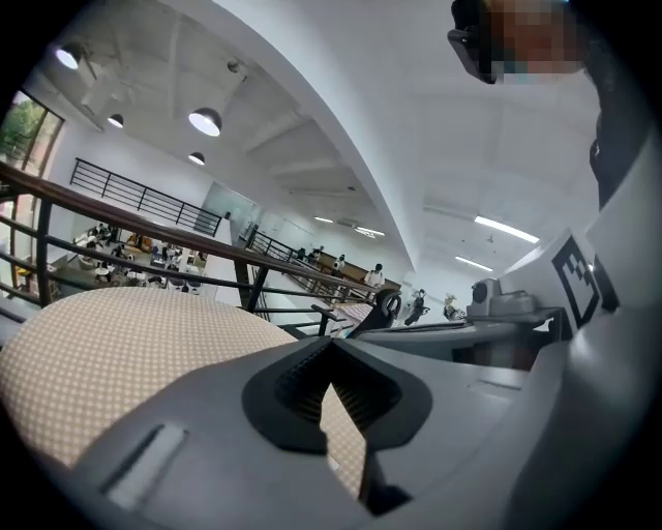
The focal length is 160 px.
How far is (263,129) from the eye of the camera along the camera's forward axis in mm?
3528

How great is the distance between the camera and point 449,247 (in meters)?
5.286

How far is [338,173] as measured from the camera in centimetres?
445.1

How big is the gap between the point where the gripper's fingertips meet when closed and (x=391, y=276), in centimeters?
695.5

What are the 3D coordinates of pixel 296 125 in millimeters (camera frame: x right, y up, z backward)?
(-824, 3384, -3108)

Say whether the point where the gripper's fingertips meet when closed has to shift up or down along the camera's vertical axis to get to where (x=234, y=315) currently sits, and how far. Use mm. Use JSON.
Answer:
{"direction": "down", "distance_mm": 195}

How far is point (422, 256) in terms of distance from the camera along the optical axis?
6.052 metres

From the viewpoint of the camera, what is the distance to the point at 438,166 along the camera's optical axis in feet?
8.248

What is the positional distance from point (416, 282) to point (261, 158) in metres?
8.056

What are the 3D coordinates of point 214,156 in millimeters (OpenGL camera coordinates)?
(-4422, 4023, -4491)

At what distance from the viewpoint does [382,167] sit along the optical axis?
170.5 cm

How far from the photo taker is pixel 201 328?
435 millimetres

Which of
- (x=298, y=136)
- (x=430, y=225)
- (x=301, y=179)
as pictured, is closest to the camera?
(x=298, y=136)

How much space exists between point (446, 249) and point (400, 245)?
11.711 ft

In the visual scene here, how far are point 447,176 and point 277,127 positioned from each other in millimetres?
4382

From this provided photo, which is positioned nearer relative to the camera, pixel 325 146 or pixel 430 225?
pixel 325 146

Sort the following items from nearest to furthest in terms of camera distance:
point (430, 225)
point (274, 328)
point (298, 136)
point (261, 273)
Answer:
point (274, 328)
point (261, 273)
point (298, 136)
point (430, 225)

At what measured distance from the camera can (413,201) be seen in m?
3.081

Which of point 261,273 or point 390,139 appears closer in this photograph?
point 261,273

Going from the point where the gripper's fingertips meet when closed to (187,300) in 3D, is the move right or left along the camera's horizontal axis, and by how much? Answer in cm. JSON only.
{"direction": "left", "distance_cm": 61.9}

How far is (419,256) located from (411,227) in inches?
117.36

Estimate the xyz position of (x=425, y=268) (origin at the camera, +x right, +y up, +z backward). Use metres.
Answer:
(4.011, -0.320, -5.859)

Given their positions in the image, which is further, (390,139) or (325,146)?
(325,146)

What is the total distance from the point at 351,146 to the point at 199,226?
6.983 m

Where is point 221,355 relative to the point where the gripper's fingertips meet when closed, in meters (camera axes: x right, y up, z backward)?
(-0.344, -0.243, -0.274)

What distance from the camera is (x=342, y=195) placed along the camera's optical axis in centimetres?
575.7

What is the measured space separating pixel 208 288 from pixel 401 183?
5854 millimetres
